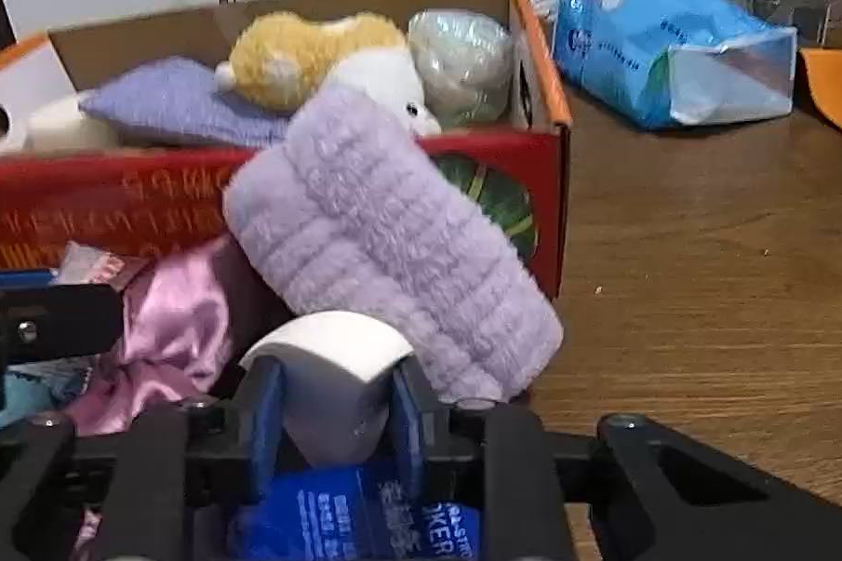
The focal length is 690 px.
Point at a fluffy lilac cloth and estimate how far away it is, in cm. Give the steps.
Location: (390, 247)
Edge pixels: (274, 143), (523, 392)
Size in the image = sqrt((523 - 274)**2 + (392 - 143)**2) = 352 px
Actual size ~ 9.4 cm
Distance from the camera = focal length * actual size / size in the image = 690 * 9.4 / 352 = 18.4 cm
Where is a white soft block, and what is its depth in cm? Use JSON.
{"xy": [334, 367], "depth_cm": 13.2}
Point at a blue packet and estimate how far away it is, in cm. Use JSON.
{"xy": [362, 526], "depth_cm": 14.0}
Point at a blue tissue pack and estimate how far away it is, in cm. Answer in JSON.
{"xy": [669, 51], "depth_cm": 32.5}
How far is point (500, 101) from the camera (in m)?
0.37
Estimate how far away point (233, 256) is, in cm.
20.3
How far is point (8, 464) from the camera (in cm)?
8.2
